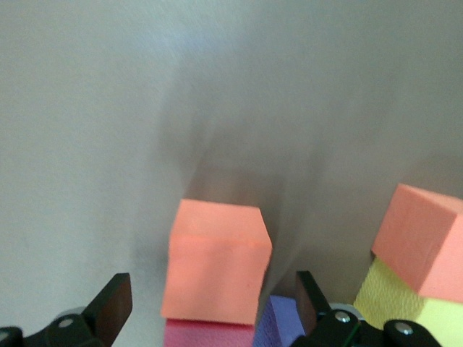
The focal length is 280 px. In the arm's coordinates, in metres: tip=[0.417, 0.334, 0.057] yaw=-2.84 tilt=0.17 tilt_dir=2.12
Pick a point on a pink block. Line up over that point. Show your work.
Pink block: at (182, 332)
Going straight down, the gripper lands at: (214, 275)
Error right in the picture ≈ -0.021 m
Error up in the picture ≈ -0.042 m
Picture right, in the arm's axes = (cos(yaw), sin(yaw)) = (cos(-2.84), sin(-2.84)) = (-0.955, -0.297)
Picture up, in the arm's axes = (-sin(yaw), cos(yaw)) = (0.297, -0.955)
Move = error right × picture right + error up × picture up = -0.021 × (-0.955, -0.297) + (-0.042) × (0.297, -0.955) = (0.008, 0.046) m
Goal = tip + move = (0.417, 0.334) + (0.008, 0.046) = (0.425, 0.380) m
Distance to move = √(0.008² + 0.046²) = 0.047 m
Lined up to begin with (within 0.02 m)? 0.047 ≥ 0.02, so no
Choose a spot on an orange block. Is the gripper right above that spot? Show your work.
Orange block: at (219, 243)
Going straight down, the gripper lands at: (214, 275)
Error right in the picture ≈ 0.003 m
Error up in the picture ≈ 0.021 m
Picture right, in the arm's axes = (cos(yaw), sin(yaw)) = (cos(-2.84), sin(-2.84)) = (-0.955, -0.297)
Picture up, in the arm's axes = (-sin(yaw), cos(yaw)) = (0.297, -0.955)
Move = error right × picture right + error up × picture up = 0.003 × (-0.955, -0.297) + 0.021 × (0.297, -0.955) = (0.003, -0.021) m
Goal = tip + move = (0.417, 0.334) + (0.003, -0.021) = (0.420, 0.313) m
Distance to move = √(0.003² + (-0.021)²) = 0.021 m
Lined up (within 0.02 m)? 0.021 ≥ 0.02, so no
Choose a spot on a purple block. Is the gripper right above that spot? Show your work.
Purple block: at (280, 327)
Going straight down, the gripper lands at: (214, 275)
Error right in the picture ≈ 0.049 m
Error up in the picture ≈ -0.072 m
Picture right, in the arm's axes = (cos(yaw), sin(yaw)) = (cos(-2.84), sin(-2.84)) = (-0.955, -0.297)
Picture up, in the arm's axes = (-sin(yaw), cos(yaw)) = (0.297, -0.955)
Move = error right × picture right + error up × picture up = 0.049 × (-0.955, -0.297) + (-0.072) × (0.297, -0.955) = (-0.068, 0.054) m
Goal = tip + move = (0.417, 0.334) + (-0.068, 0.054) = (0.349, 0.388) m
Distance to move = √((-0.068)² + 0.054²) = 0.087 m
Lined up (within 0.02 m)? 0.087 ≥ 0.02, so no
